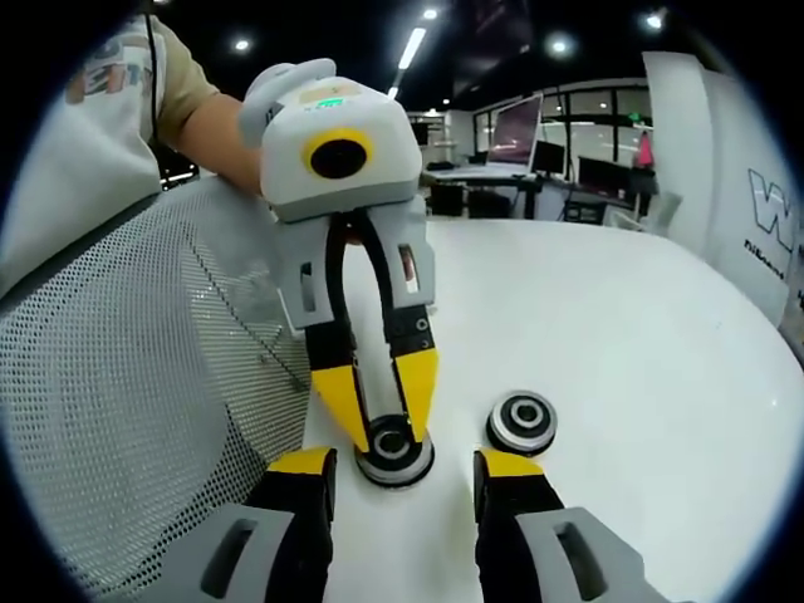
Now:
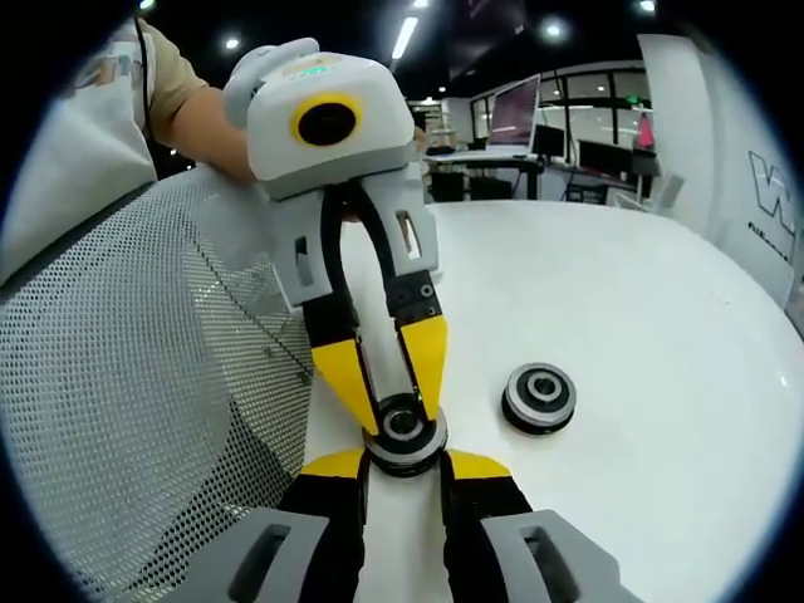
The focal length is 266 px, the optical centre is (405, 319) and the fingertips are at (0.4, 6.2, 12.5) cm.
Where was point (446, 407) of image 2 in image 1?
[433, 431]
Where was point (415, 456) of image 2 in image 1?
[401, 473]
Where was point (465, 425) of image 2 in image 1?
[450, 446]
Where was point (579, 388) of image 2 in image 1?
[560, 415]
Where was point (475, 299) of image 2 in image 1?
[467, 324]
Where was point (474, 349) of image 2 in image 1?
[462, 374]
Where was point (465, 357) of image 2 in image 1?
[454, 382]
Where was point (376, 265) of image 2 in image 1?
[375, 291]
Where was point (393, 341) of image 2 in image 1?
[387, 365]
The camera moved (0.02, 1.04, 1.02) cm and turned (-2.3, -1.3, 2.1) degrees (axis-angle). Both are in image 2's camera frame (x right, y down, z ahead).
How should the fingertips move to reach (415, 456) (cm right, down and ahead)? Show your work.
Match in image 1: (401, 473)
Lens distortion: too large to triangulate
Depth ≈ 10.7 cm
Right of the camera ≈ 0.5 cm
Down from the camera ≈ 6.1 cm
From the fingertips = (right, down, depth) - fingertips = (0.5, 6.1, 10.7) - (0.4, 6.2, 12.5) = (0.1, -0.1, -1.8) cm
Between the fingers? yes
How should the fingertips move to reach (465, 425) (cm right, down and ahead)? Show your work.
Match in image 1: (450, 446)
Lens distortion: small
Without the rotation = (450, 446) rotated by (2.3, 1.3, -2.1) degrees = (460, 432)
Shift in y = 432 - 425 = 7 px, too small to triangulate
Depth ≈ 13.6 cm
Right of the camera ≈ 3.3 cm
Down from the camera ≈ 5.9 cm
From the fingertips = (right, down, depth) - fingertips = (3.3, 5.9, 13.6) - (0.4, 6.2, 12.5) = (2.9, -0.3, 1.1) cm
Between the fingers? maybe
